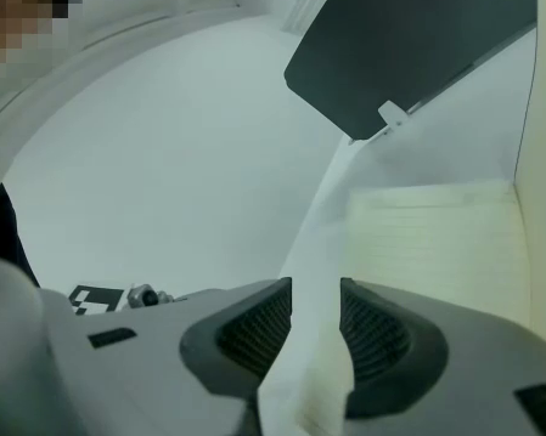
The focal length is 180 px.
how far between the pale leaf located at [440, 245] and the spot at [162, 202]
Around 66.3 centimetres, point to point.
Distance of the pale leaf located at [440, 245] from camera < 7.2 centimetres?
no
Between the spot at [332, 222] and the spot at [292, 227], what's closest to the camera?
The spot at [332, 222], it seems.
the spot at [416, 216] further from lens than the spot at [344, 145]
no
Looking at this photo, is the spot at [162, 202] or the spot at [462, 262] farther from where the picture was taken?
The spot at [162, 202] is deeper.
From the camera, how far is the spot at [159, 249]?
53.8 centimetres, roughly.
